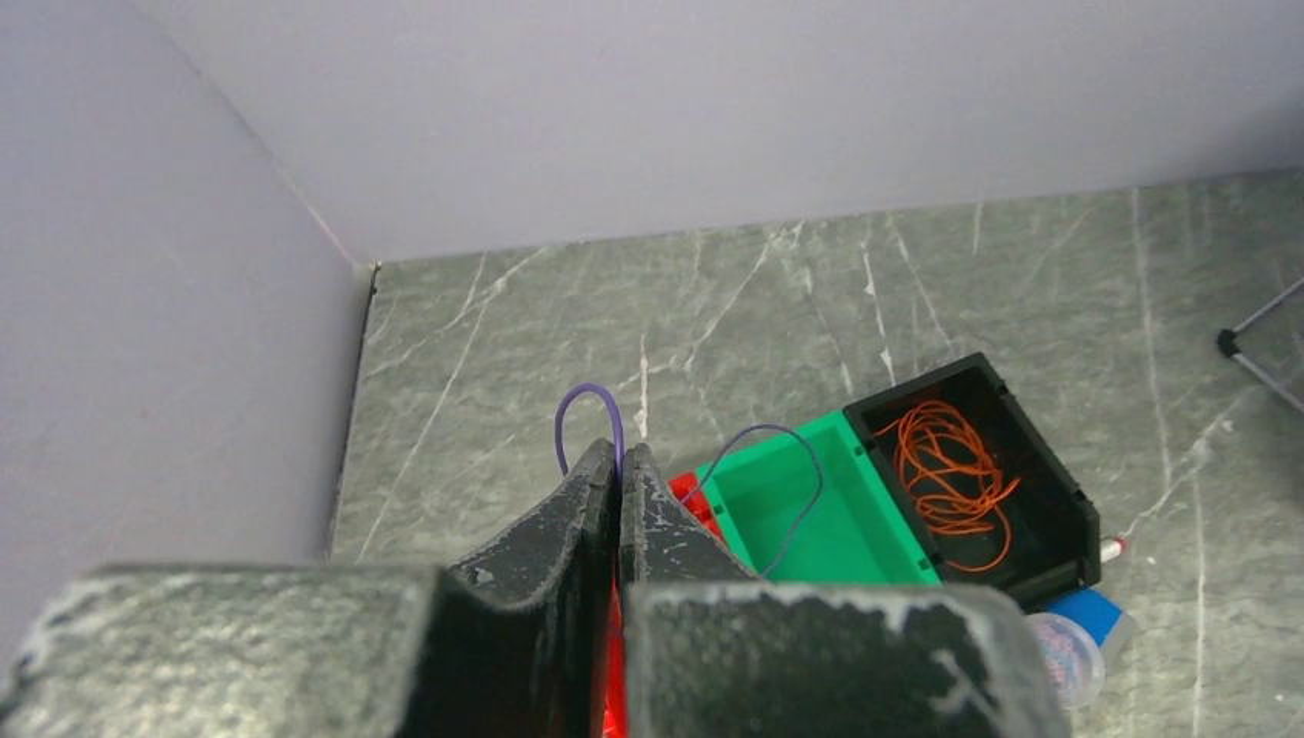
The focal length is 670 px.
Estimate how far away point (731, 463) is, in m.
0.490
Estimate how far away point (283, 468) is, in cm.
56.6
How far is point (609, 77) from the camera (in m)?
0.531
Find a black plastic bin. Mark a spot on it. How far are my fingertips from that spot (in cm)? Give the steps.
Where the fingertips would meet: at (623, 451), depth ≈ 14.9 cm
Black plastic bin: at (1047, 568), depth ≈ 50.2 cm
Ahead = object depth − fingertip depth = 50.2 − 14.9 = 35.3 cm
Right of the fingertips ≈ 31.0 cm
Down from the fingertips ≈ 13.2 cm
Distance = √(ahead² + right² + down²) = √(35.3² + 31.0² + 13.2²) = 48.8 cm
